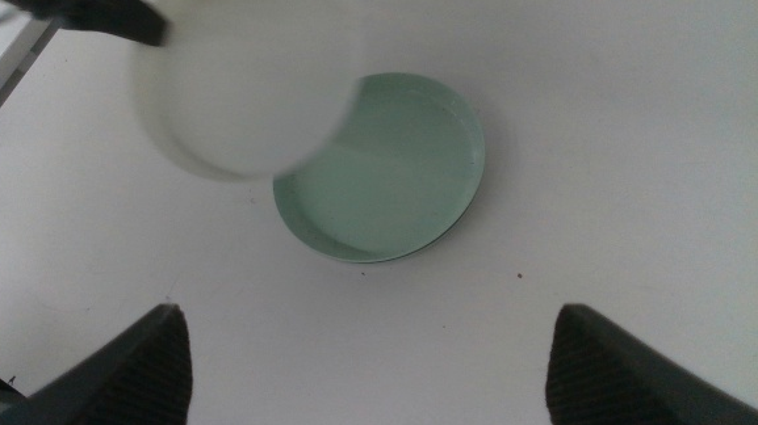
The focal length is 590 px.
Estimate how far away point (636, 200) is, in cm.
45.5
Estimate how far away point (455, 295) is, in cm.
46.1
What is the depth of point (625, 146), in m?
0.477
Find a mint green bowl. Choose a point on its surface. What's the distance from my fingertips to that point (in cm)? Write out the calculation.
Where the fingertips would meet: at (371, 349), depth ≈ 11.9 cm
Mint green bowl: at (371, 201), depth ≈ 51.1 cm
Forward = object depth - fingertip depth = 51.1 - 11.9 = 39.2 cm
Right of the fingertips ≈ 2.2 cm
Down from the fingertips ≈ -2.3 cm
Total distance = √(forward² + right² + down²) = √(39.2² + 2.2² + (-2.3)²) = 39.3 cm
